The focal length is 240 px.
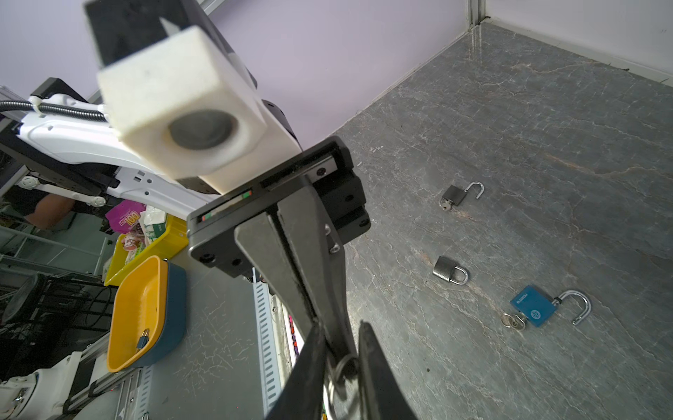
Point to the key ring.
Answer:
(340, 368)

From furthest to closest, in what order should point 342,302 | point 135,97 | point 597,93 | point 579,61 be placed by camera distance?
point 579,61
point 597,93
point 342,302
point 135,97

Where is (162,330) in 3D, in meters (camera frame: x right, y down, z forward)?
(-0.418, 0.283, 0.553)

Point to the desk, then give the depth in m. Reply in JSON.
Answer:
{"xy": [546, 127], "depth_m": 0.433}

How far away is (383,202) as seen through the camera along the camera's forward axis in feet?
1.705

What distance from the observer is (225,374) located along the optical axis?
500 mm

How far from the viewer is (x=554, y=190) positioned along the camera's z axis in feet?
1.250

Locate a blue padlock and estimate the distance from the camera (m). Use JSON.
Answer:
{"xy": [535, 306], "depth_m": 0.317}

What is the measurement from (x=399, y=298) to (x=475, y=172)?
26.7 centimetres

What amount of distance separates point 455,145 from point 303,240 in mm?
488

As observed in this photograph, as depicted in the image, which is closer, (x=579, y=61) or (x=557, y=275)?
(x=557, y=275)

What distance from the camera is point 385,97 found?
0.683m

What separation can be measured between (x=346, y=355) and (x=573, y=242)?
413 millimetres

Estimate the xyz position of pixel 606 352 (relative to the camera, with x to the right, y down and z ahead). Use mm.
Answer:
(315, 169, 280)

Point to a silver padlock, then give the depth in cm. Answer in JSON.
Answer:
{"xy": [449, 272], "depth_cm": 38.5}

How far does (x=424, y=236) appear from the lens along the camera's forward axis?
0.444m

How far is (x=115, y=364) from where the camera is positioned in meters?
0.563

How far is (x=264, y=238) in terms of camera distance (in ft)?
0.383

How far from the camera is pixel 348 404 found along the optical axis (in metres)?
0.098

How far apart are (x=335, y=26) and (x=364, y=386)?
0.682 m

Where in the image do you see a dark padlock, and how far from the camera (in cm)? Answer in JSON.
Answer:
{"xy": [454, 196], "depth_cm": 44.4}
